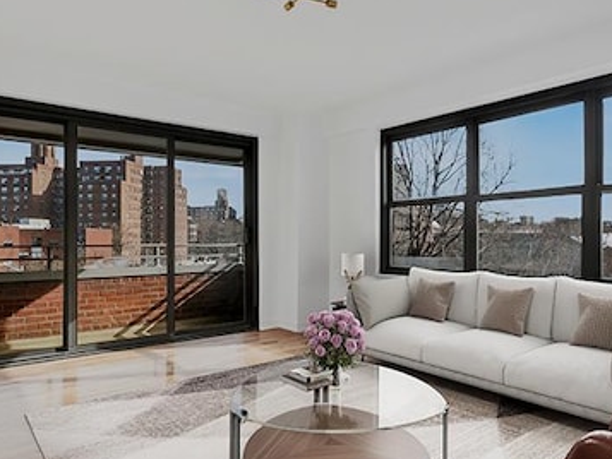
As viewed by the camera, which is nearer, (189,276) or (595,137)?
(595,137)

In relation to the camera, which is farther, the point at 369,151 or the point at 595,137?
the point at 369,151

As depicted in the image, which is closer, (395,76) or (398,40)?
(398,40)

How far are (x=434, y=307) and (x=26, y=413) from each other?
3.18 meters

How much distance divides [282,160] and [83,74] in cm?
241

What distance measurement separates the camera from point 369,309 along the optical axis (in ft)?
15.1

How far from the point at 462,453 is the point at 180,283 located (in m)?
4.24

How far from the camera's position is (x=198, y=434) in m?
3.13

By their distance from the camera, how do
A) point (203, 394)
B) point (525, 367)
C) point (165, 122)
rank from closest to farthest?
point (525, 367), point (203, 394), point (165, 122)

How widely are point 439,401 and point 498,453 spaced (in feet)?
1.65

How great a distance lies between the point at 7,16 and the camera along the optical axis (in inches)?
154

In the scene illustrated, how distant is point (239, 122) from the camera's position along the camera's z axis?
622cm

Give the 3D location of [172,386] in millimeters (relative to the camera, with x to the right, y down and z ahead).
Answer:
(-1037, 1238, 4137)

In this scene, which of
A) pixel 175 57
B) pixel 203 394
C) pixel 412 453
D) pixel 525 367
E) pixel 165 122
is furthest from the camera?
pixel 165 122

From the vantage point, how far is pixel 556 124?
175 inches

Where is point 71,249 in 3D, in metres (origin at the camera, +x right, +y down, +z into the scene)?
(-2.23, 0.20, 5.17)

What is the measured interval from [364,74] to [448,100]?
0.85m

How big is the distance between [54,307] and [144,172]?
1778 millimetres

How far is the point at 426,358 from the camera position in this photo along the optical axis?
3.95m

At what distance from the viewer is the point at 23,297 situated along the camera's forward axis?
18.9 feet

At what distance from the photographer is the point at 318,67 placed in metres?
4.88

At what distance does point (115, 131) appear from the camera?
552 cm

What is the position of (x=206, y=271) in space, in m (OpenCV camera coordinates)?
(-1.19, 0.52, 6.41)
